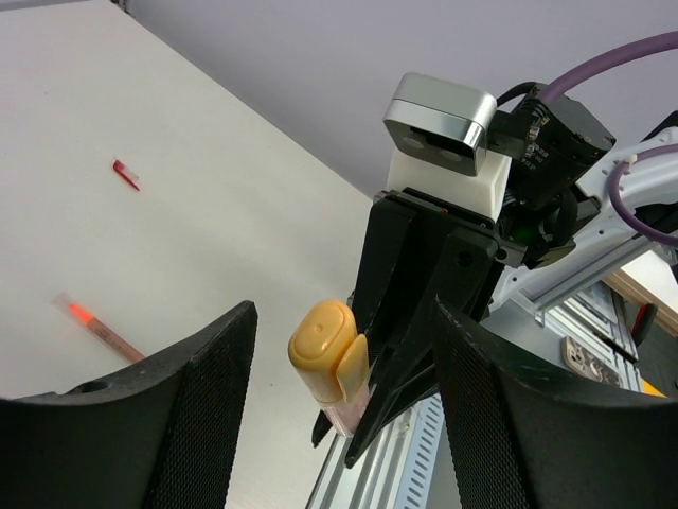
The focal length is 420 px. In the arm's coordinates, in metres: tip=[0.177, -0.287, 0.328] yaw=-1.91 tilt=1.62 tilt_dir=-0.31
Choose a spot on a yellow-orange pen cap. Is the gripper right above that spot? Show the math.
Yellow-orange pen cap: pixel (324, 345)
Spot straight below the gripper: (173, 501)
Gap right in the image ~ -0.012 m, ignoring height (the point only appears right of the landing spot because of the viewpoint)
Gap up in the image ~ -0.026 m, ignoring height (the point only appears above the landing spot because of the viewpoint)
Image right, in the arm's axes = (cos(yaw), sin(yaw)) = (cos(-1.91), sin(-1.91)) = (-0.333, -0.943)
Image up, in the arm's axes = (-sin(yaw), cos(yaw)) = (0.943, -0.333)
Move = gap right * image right + gap up * image up = -0.012 * (-0.333, -0.943) + (-0.026) * (0.943, -0.333) = (-0.021, 0.020) m
New position = tip + move = (0.177, -0.287) + (-0.021, 0.020) = (0.156, -0.267) m
Length of the move = sqrt((-0.021)**2 + 0.020**2) = 0.029 m
Lined up (within 0.02 m)? 0.029 >= 0.02, so no
